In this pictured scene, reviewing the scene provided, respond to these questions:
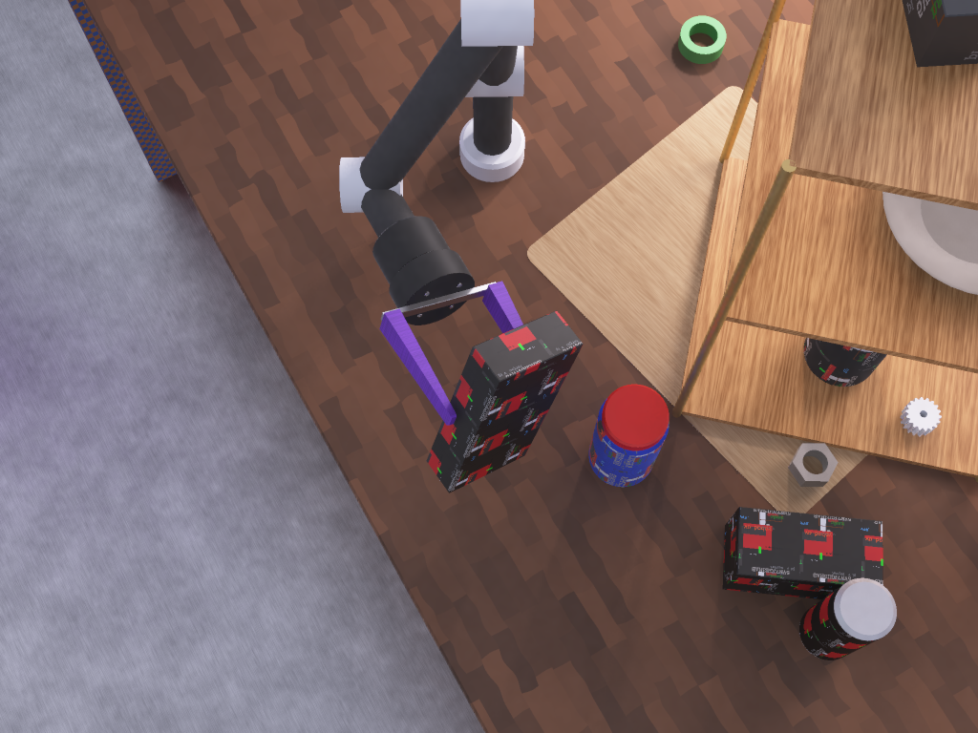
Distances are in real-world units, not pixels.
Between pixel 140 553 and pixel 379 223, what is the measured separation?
0.897 m

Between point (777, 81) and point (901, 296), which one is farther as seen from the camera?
point (777, 81)

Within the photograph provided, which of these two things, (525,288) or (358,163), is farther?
(525,288)

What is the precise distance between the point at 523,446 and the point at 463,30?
1.274 ft

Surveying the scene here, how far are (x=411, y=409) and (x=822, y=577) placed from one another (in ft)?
1.402

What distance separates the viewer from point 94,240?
2.048 meters

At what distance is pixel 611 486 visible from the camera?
1.238 metres

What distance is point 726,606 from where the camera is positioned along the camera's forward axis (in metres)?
1.197

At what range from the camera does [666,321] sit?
1.299 metres

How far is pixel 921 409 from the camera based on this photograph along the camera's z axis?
1.238 meters

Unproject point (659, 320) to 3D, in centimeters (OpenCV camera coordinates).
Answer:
(17.6, -4.8, 130.0)

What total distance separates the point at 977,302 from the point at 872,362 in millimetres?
177

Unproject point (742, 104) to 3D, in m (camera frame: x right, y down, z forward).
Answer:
(0.253, -0.262, 1.255)

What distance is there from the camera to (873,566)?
1.136 metres

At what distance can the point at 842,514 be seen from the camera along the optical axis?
1.229 meters

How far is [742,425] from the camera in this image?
1253 millimetres

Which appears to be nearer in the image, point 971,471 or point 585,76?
point 971,471

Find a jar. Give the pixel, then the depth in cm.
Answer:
[628, 435], 111.7 cm
